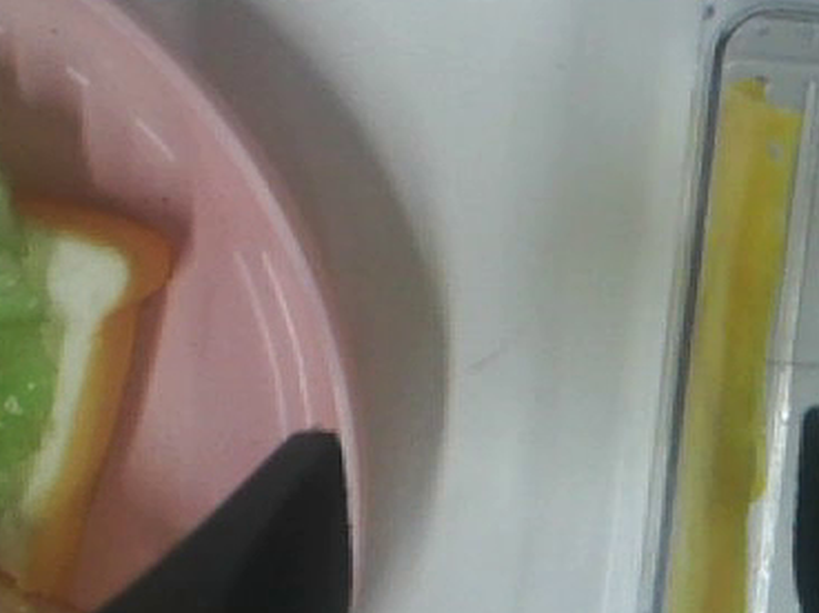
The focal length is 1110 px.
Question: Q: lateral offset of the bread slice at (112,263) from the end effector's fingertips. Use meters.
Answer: 0.074 m to the left

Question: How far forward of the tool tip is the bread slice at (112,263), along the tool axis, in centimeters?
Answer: 7.7 cm

